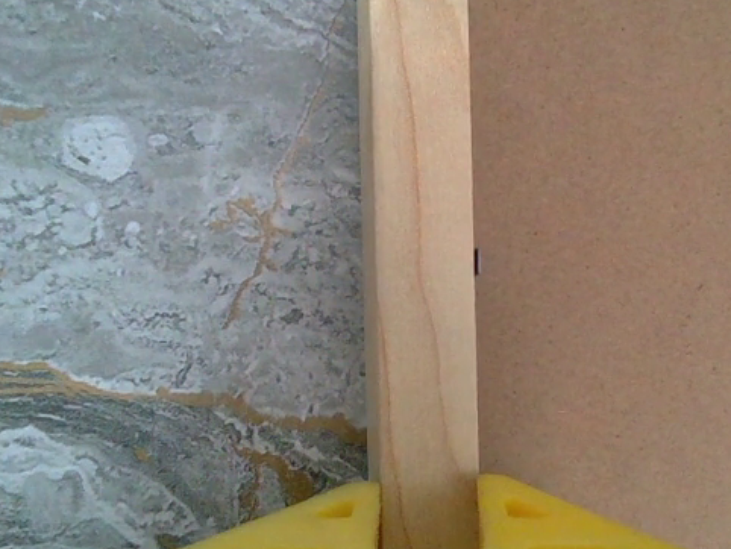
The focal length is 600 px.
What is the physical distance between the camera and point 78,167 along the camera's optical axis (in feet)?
0.314

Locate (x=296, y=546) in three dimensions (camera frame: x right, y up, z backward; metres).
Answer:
(-0.008, -0.032, -0.070)

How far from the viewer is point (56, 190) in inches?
3.75

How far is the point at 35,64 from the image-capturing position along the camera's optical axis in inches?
3.75

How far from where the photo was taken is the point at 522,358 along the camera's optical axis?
0.343ft

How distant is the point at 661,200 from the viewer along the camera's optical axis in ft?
0.355

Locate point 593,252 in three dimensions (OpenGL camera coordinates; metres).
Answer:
(0.042, 0.004, -0.106)

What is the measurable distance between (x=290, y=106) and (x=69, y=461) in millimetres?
66

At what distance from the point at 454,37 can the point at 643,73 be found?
0.142ft

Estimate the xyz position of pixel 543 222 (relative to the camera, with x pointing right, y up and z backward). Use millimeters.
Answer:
(32, 9, -106)

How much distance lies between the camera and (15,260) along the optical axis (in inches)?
3.71

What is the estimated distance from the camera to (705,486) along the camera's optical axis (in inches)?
4.21

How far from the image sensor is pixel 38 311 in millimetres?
94

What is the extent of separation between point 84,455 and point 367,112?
2.70 inches

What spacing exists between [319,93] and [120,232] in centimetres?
3.9

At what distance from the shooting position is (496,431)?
0.340 feet

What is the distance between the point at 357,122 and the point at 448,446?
0.181ft

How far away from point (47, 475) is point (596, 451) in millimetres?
91
